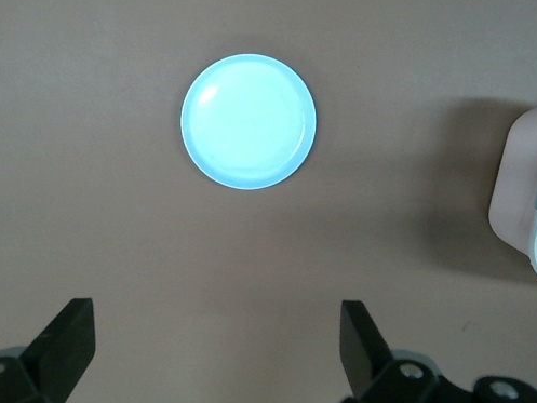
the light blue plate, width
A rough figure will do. 185 mm
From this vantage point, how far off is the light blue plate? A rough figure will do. 589 mm
